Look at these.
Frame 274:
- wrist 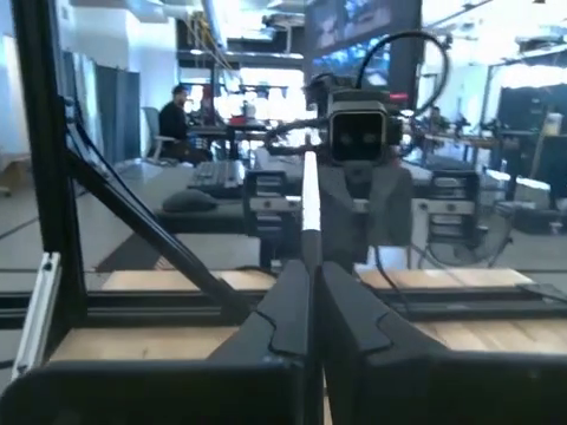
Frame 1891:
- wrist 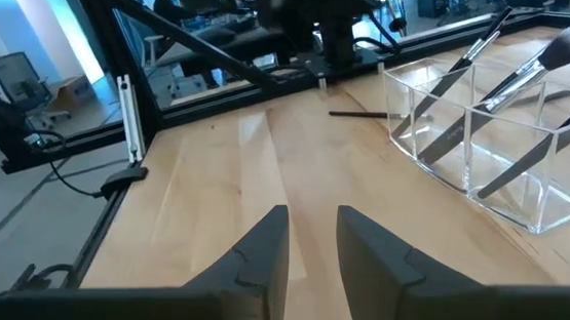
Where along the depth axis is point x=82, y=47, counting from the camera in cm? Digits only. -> 472.7
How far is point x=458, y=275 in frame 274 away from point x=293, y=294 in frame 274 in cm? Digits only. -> 68.2
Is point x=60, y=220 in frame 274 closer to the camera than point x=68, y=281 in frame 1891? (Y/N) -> N
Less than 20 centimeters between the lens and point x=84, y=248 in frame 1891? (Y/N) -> N
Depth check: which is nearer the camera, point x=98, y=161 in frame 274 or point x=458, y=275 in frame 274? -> point x=98, y=161 in frame 274
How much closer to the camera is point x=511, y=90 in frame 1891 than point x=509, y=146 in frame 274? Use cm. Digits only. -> 385.1
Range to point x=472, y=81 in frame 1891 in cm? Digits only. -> 45.5
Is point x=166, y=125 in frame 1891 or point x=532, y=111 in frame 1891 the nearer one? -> point x=532, y=111 in frame 1891
